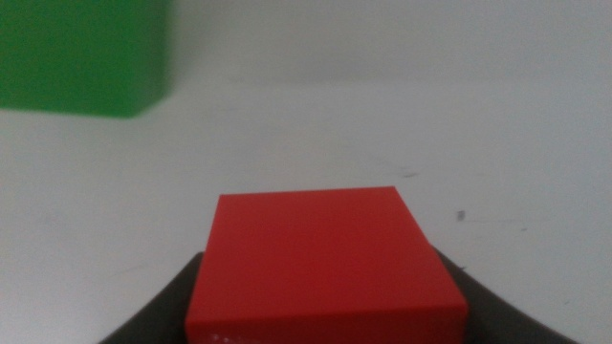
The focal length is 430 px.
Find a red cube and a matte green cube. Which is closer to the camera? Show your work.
Red cube: pixel (323, 273), depth ≈ 8.6 cm
Matte green cube: pixel (83, 47), depth ≈ 14.6 cm
Compare the depths: 8.6 < 14.6
Closer to the camera: red cube
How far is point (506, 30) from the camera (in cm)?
17.7
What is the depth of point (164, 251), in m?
0.19
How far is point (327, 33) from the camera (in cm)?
17.2
